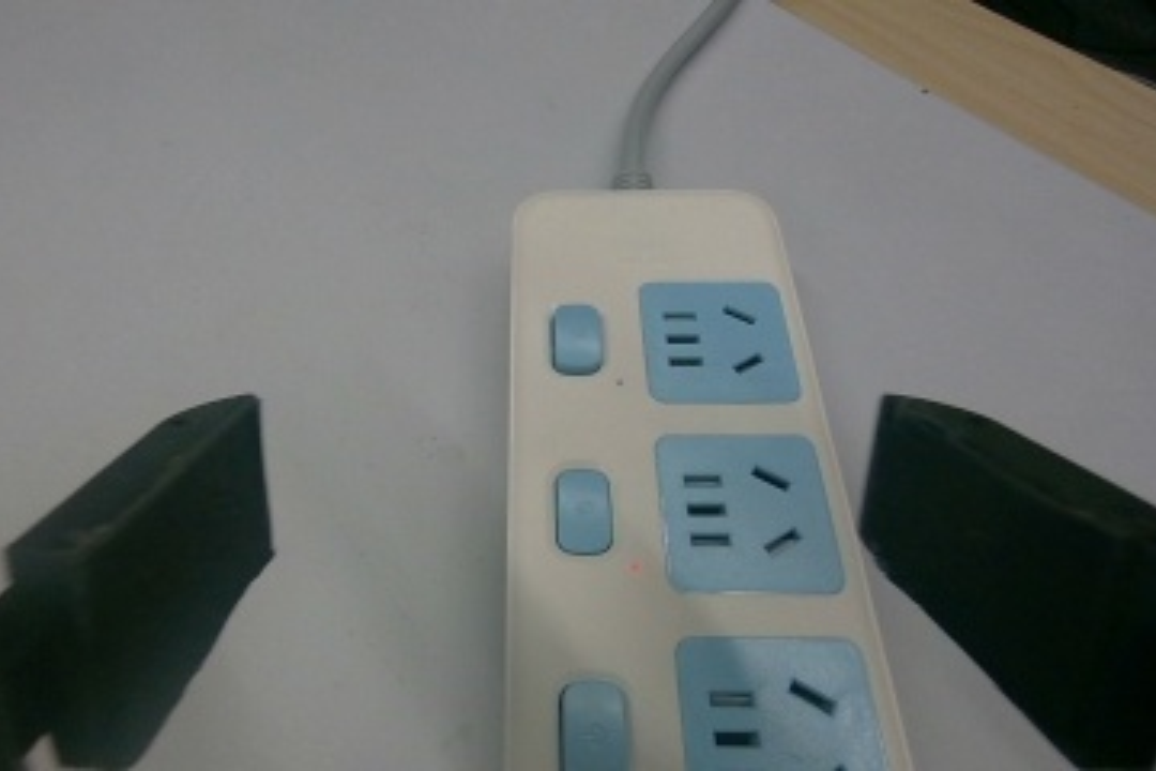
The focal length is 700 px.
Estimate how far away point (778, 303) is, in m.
0.167
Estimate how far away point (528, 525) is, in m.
0.142
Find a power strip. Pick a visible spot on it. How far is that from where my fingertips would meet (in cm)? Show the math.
Where the fingertips would meet: pixel (554, 425), depth ≈ 11.2 cm
Power strip: pixel (672, 483), depth ≈ 14.5 cm
Forward = object depth - fingertip depth = 14.5 - 11.2 = 3.3 cm
Right of the fingertips ≈ 2.7 cm
Down from the fingertips ≈ 1.4 cm
Distance = √(forward² + right² + down²) = √(3.3² + 2.7² + 1.4²) = 4.5 cm
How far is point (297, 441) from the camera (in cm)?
18.6
